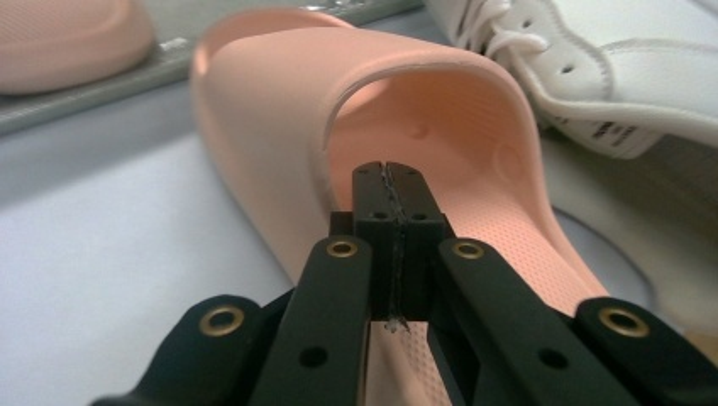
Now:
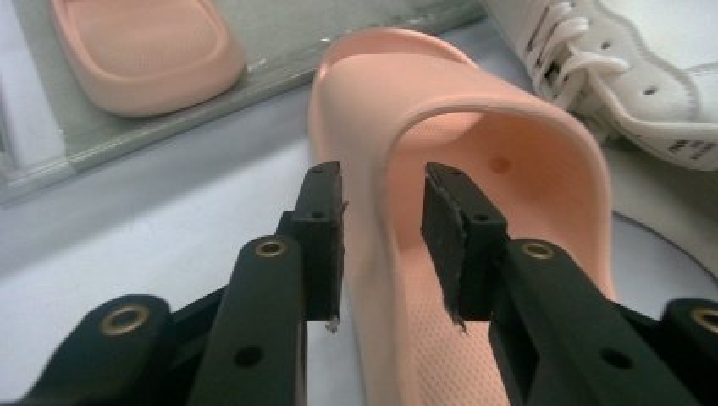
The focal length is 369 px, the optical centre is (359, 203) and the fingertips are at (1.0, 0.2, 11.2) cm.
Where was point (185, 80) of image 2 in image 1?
[71, 52]
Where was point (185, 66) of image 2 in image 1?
[70, 36]
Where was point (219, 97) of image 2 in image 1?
[119, 75]
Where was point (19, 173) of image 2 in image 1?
out of view
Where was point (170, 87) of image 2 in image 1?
[51, 58]
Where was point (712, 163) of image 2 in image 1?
[633, 149]
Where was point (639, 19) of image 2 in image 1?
out of view
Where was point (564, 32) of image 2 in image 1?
[488, 11]
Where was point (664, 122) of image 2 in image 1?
[581, 102]
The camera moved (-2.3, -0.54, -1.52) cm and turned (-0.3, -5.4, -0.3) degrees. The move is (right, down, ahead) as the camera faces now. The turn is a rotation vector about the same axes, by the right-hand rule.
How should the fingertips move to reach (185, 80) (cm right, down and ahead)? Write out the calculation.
In image 1: (71, 52)
Lens distortion: small
Corrected for the turn = (71, 52) rotated by (0.3, 5.4, 0.3) degrees = (123, 58)
Parallax in x = 123 - 185 = -62 px
Pixels from centre = 123 - 359 = -236 px
Depth = (focal length × move right - pixels from centre × move ahead) / parallax = (369 × (-2.3) - (-236) × (-1.52)) / (-62) = (-848.7 - 358.72) / (-62) = -1207.42 / (-62) = 19.5 cm
Right of the camera = (x - centre x) × depth / focal length = (185 - 359) × 19.5 / 369 = -9.2 cm
Down from the camera = (y - centre y) × depth / focal length = (80 - 203) × 19.5 / 369 = -6.5 cm
Offset = (right, down, depth) - fingertips = (-9.2, -6.5, 19.5) - (1.0, 0.2, 11.2) = (-10.2, -6.7, 8.3) cm
Would the fingertips close on that exact spot? no
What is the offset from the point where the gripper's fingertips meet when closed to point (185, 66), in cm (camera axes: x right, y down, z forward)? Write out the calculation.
In image 1: (70, 36)
Lens distortion: small
Corrected for the turn = (70, 36) rotated by (0.3, 5.4, 0.3) degrees = (123, 43)
Parallax in x = 123 - 185 = -62 px
Pixels from centre = 123 - 359 = -236 px
Depth = (focal length × move right - pixels from centre × move ahead) / parallax = (369 × (-2.3) - (-236) × (-1.52)) / (-62) = (-848.7 - 358.72) / (-62) = -1207.42 / (-62) = 19.5 cm
Right of the camera = (x - centre x) × depth / focal length = (185 - 359) × 19.5 / 369 = -9.2 cm
Down from the camera = (y - centre y) × depth / focal length = (66 - 203) × 19.5 / 369 = -7.2 cm
Offset = (right, down, depth) - fingertips = (-9.2, -7.2, 19.5) - (1.0, 0.2, 11.2) = (-10.2, -7.4, 8.3) cm
Would the fingertips close on that exact spot? no
